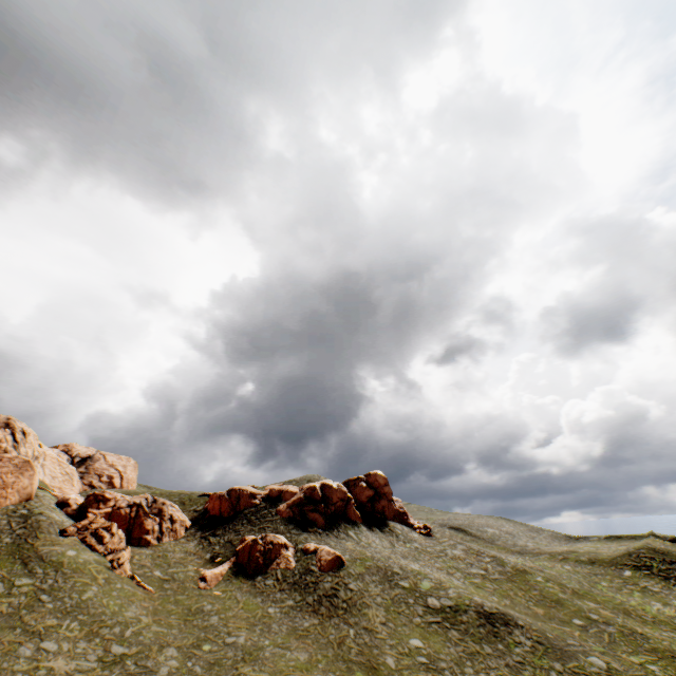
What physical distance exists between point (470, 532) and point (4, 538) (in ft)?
239

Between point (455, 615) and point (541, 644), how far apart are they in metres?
6.82

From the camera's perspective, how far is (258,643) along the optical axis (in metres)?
25.6

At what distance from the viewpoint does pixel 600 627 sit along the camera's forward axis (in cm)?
3219

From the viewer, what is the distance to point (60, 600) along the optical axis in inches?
982

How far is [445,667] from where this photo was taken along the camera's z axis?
83.5ft

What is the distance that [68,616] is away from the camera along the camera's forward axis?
23.9 meters

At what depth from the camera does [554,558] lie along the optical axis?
54.4 meters

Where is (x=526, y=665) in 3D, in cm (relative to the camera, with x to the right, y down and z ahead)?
(1468, 2553, 2631)

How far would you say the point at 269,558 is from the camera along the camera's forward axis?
36688 millimetres

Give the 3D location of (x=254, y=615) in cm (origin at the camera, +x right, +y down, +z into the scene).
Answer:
(-724, 2389, 2912)

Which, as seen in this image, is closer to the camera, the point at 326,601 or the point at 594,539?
the point at 326,601

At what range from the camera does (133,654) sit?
74.5 ft

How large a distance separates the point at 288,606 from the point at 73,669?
52.4 ft

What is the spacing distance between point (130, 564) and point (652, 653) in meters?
48.2

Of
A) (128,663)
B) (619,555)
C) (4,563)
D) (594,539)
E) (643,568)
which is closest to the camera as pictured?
(128,663)

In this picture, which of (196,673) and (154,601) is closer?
(196,673)

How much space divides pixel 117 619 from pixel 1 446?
45.4 metres

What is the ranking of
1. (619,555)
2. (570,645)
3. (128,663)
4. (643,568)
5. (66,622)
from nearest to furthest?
(128,663), (66,622), (570,645), (643,568), (619,555)

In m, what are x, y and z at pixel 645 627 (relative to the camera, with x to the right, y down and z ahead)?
(29.78, 28.04, 32.69)

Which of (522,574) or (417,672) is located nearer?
(417,672)

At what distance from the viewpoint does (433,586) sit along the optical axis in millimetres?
35094

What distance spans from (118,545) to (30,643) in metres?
13.4
